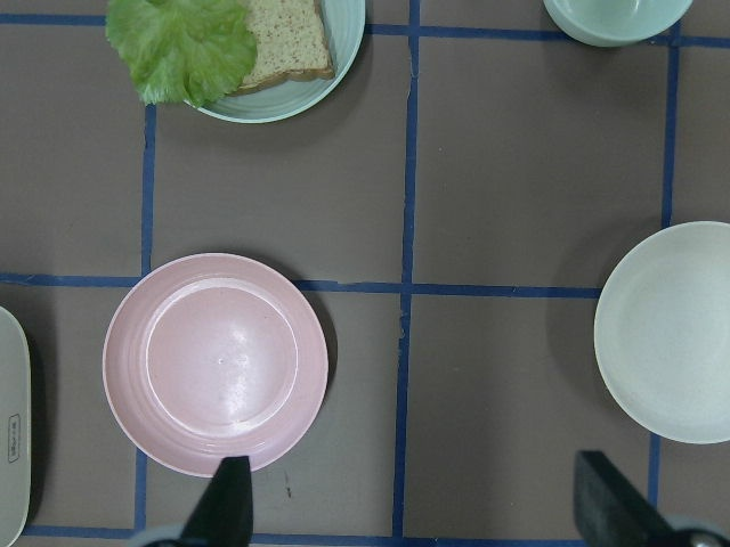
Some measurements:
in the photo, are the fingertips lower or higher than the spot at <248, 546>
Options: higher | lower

higher

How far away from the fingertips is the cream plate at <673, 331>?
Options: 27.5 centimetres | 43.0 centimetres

43.0 centimetres

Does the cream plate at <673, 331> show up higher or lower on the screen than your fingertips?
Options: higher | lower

higher

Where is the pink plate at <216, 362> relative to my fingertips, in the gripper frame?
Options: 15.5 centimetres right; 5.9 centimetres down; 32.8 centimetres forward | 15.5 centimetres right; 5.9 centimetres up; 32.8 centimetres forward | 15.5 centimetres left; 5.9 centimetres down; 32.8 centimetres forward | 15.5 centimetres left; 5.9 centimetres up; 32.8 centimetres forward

15.5 centimetres left; 5.9 centimetres down; 32.8 centimetres forward

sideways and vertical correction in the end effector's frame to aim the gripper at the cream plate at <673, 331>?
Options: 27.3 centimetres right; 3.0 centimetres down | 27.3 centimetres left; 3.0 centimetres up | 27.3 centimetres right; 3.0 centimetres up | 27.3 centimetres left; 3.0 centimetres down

27.3 centimetres right; 3.0 centimetres down

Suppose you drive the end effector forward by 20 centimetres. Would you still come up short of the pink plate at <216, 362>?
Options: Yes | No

Yes

